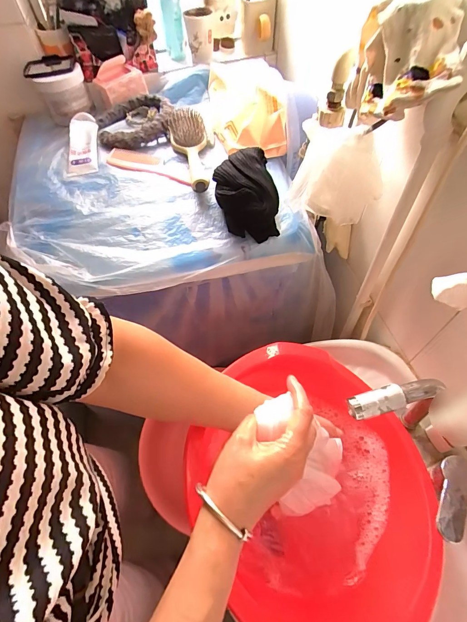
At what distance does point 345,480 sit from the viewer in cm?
51.9

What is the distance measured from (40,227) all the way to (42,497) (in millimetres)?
512

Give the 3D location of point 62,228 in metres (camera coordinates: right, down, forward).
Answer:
(-0.298, -0.143, 0.569)

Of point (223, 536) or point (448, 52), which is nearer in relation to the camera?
point (223, 536)

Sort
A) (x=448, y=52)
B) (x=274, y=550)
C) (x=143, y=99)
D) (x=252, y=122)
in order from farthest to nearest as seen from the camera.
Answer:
(x=143, y=99) > (x=252, y=122) > (x=274, y=550) > (x=448, y=52)

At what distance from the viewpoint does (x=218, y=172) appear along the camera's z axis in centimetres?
55.1

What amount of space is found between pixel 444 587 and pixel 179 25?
114.3 centimetres

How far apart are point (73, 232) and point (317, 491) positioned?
0.555 m

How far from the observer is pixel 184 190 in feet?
1.959

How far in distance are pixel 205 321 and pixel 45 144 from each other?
1.623 feet

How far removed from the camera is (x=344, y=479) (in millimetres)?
521

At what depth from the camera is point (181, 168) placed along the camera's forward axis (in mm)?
617

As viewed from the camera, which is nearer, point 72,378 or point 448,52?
point 72,378

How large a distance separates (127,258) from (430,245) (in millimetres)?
471

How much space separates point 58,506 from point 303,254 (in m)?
0.507

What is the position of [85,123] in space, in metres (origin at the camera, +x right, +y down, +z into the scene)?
(-0.305, -0.386, 0.673)

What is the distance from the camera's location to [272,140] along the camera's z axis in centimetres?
61.6

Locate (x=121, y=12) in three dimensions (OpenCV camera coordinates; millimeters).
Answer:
(-226, -602, 661)

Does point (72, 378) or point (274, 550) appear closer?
point (72, 378)

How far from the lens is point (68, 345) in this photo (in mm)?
239

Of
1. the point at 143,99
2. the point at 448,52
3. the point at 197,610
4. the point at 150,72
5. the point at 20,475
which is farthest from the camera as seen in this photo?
the point at 150,72

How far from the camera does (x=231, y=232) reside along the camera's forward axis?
21.72 inches

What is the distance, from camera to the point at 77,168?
2.057 ft
